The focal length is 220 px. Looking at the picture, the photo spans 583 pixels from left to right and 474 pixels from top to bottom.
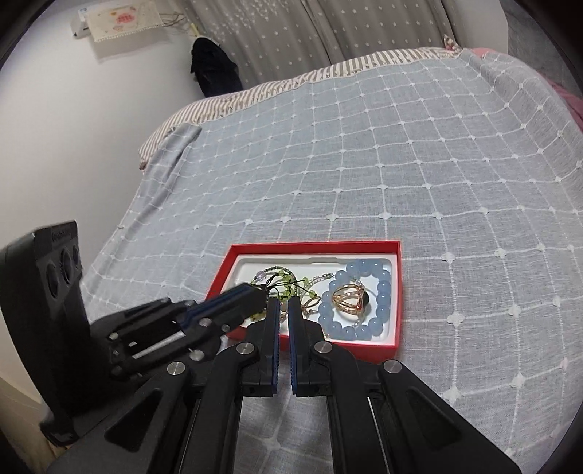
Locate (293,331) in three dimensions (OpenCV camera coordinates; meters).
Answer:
(0.004, 0.037, 0.093)

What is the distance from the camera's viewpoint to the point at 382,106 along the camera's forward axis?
42.6 cm

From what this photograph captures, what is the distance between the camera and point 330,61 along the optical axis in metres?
1.57

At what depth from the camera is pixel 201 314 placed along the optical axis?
127mm

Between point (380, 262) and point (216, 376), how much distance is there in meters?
0.16

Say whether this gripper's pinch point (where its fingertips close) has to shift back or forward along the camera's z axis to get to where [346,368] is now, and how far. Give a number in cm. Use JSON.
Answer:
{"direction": "back", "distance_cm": 6.3}

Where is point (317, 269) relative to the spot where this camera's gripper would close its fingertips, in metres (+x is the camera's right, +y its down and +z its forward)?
(0.030, -0.014, 0.079)

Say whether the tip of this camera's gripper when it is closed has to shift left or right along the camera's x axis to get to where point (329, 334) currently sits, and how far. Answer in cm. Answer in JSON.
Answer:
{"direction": "right", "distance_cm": 3.3}

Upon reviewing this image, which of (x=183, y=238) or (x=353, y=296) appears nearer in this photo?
(x=353, y=296)

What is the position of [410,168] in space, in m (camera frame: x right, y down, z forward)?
(0.212, -0.131, 0.320)

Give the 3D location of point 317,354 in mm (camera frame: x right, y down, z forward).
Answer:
(12, 40, 75)

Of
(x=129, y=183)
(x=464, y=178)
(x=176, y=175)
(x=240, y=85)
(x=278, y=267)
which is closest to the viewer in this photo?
(x=278, y=267)

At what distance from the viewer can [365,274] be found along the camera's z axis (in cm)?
18.2

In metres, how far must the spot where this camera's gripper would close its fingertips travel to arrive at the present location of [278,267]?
0.10

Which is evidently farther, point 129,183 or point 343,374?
point 129,183

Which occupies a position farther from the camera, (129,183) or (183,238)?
(129,183)

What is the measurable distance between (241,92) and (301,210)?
2.541ft

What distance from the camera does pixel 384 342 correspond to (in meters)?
0.14

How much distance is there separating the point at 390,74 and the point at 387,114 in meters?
0.18

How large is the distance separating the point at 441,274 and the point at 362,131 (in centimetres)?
38.5

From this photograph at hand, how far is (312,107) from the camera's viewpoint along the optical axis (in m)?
0.56

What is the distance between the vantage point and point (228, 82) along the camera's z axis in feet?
6.72

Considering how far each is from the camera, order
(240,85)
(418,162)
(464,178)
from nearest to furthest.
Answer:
(464,178) < (418,162) < (240,85)

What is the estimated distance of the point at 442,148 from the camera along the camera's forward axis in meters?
0.31

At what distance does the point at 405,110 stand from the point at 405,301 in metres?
0.44

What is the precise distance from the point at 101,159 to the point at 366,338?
199.0 cm

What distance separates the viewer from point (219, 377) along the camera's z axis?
63mm
